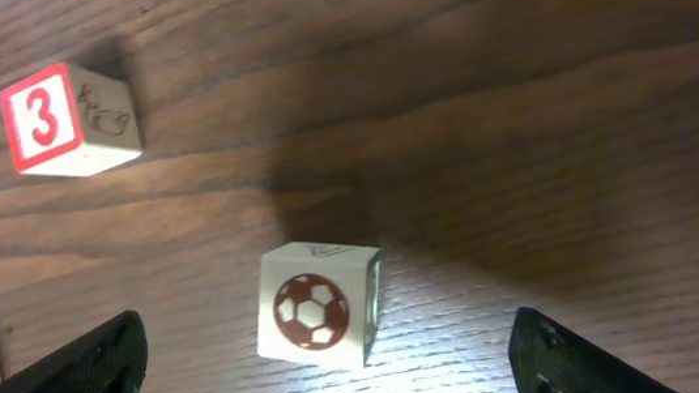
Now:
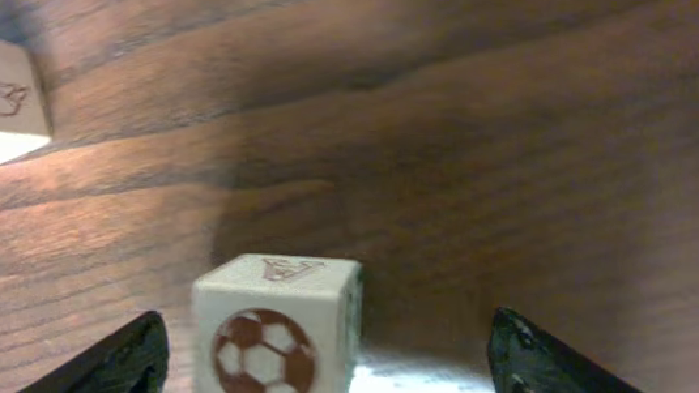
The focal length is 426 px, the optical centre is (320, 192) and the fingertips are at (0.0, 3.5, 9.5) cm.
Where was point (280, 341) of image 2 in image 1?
[324, 297]
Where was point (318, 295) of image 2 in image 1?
[352, 265]
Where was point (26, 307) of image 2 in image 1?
[117, 283]
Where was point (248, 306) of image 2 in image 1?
[302, 272]
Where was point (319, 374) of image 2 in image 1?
[351, 321]
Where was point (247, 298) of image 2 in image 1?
[300, 266]
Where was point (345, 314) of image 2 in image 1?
[370, 283]
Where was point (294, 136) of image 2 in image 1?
[330, 153]
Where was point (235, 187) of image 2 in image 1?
[285, 191]
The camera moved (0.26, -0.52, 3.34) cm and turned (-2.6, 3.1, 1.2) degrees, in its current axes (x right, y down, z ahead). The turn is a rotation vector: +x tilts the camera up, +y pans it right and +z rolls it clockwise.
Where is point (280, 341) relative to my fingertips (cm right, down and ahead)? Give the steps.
Match in image 1: (324, 297)
Lens distortion: small
With the camera's turn undone = (324, 297) rotated by (2.6, -3.1, -1.2) degrees = (303, 277)
Disparity in y = 277 - 341 = -64 px
Pixels from centre = 277 - 192 = 85 px
Depth = (focal length × move down - pixels from centre × move ahead) / disparity = (426 × (-0.52) - 85 × 3.34) / (-64) = (-221.52 - 283.9) / (-64) = -505.42 / (-64) = 7.9 cm
Right of the camera = (x - centre x) × depth / focal length = (280 - 320) × 7.9 / 426 = -0.7 cm
Down from the camera = (y - centre y) × depth / focal length = (341 - 192) × 7.9 / 426 = 2.8 cm
From the fingertips = (right, down, depth) - fingertips = (-0.7, 2.8, 7.9) - (0.0, 3.5, 9.5) = (-0.7, -0.7, -1.6) cm
Between the fingers? maybe
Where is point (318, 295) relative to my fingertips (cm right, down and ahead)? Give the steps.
Match in image 1: (352, 265)
Lens distortion: small
With the camera's turn undone = (352, 265) rotated by (2.6, -3.1, -1.2) degrees = (330, 245)
Disparity in y = 245 - 295 = -50 px
Pixels from centre = 245 - 192 = 53 px
Depth = (focal length × move down - pixels from centre × move ahead) / disparity = (426 × (-0.52) - 53 × 3.34) / (-50) = (-221.52 - 177.02) / (-50) = -398.54 / (-50) = 8.0 cm
Right of the camera = (x - centre x) × depth / focal length = (318 - 320) × 8.0 / 426 = 0.0 cm
Down from the camera = (y - centre y) × depth / focal length = (295 - 192) × 8.0 / 426 = 1.9 cm
From the fingertips = (right, down, depth) - fingertips = (0.0, 1.9, 8.0) - (0.0, 3.5, 9.5) = (0.0, -1.6, -1.5) cm
Between the fingers? no
